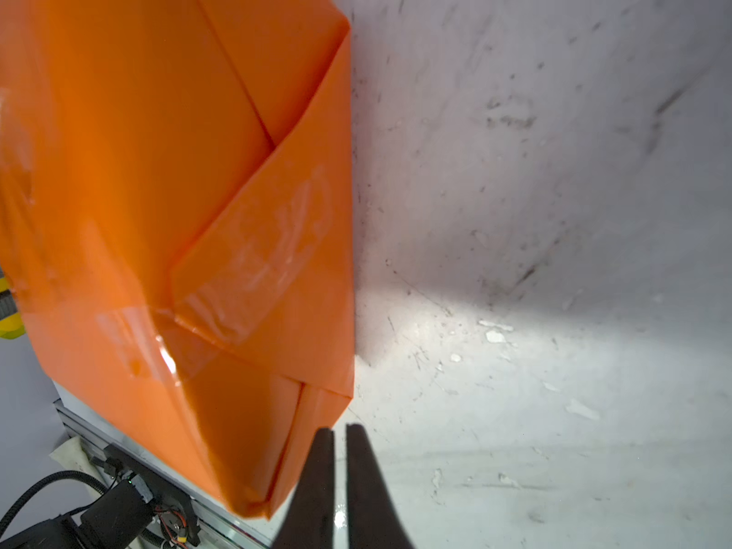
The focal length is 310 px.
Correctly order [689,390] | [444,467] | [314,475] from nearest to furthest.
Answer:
[314,475], [689,390], [444,467]

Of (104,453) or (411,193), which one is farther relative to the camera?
(104,453)

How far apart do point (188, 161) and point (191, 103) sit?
0.011m

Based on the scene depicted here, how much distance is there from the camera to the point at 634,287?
3.90 inches

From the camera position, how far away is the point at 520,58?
0.091 metres

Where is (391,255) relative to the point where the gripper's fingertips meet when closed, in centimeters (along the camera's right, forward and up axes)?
(2.0, 3.3, 5.5)

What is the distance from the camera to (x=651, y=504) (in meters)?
0.119

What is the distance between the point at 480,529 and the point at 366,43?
20.2 cm

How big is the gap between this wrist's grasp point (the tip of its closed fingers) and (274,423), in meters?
0.019

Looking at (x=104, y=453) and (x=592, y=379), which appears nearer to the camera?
(x=592, y=379)

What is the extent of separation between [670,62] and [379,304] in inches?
4.24

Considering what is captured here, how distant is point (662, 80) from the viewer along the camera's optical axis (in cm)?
8.2

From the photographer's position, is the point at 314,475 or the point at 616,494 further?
the point at 616,494

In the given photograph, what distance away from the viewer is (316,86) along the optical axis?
89mm

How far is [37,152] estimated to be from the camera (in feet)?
0.213

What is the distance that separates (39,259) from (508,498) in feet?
0.649

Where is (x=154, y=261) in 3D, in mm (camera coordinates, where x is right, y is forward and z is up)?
(-44, 61, 3)

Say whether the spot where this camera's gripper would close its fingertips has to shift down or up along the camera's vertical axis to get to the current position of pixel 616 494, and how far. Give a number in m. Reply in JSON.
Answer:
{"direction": "down", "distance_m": 0.026}

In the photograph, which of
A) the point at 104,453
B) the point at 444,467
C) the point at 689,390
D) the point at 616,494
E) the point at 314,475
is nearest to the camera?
the point at 314,475

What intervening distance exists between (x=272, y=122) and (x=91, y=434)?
24.68 inches

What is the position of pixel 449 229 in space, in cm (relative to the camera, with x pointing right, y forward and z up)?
(3.0, 11.5, 1.6)

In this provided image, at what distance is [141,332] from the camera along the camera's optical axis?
0.217ft

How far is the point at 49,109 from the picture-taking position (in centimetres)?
5.6

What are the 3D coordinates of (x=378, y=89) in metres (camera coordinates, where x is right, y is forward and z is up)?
(0.004, 0.109, 0.062)

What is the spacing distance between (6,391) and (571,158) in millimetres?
794

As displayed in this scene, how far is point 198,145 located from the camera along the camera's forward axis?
6.2 centimetres

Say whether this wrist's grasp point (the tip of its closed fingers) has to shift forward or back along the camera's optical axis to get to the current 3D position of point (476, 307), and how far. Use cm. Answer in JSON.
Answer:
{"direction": "forward", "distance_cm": 2.6}
